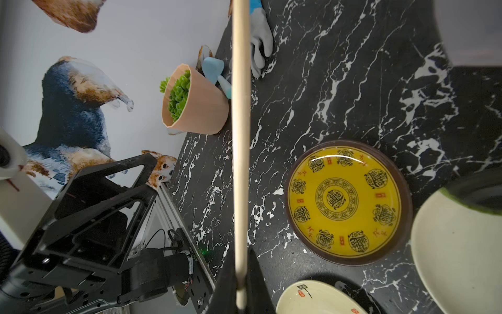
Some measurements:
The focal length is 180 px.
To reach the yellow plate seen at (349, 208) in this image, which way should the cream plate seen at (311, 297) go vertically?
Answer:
up
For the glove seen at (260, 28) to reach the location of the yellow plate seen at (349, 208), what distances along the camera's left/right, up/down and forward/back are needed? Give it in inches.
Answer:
4.1 inches right, 12.7 inches down, 5.8 inches back
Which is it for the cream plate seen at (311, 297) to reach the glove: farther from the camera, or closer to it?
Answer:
farther
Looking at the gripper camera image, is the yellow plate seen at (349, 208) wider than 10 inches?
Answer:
no
